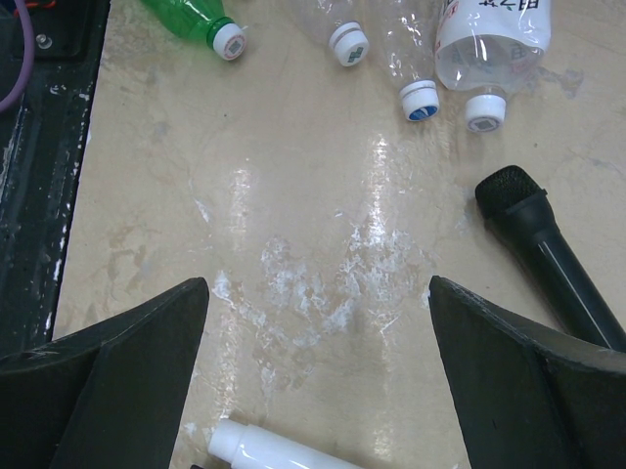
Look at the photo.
Input: To come at the black microphone from its side facing away from the gripper, should you approach it from its left or right, in the camera's view?
A) right B) left
Output: A
Input: To correct an aim that landed on the white cap seen at column 348, row 43 when the black microphone was the target, which way in the image should it move, right or left?
A) left B) right
Output: B
Input: In a left-right flipped copy of this picture, which side would the white cap seen at column 348, row 43 be on relative to the green bottle seen at column 197, row 20, left or right?
A) right B) left
Output: B
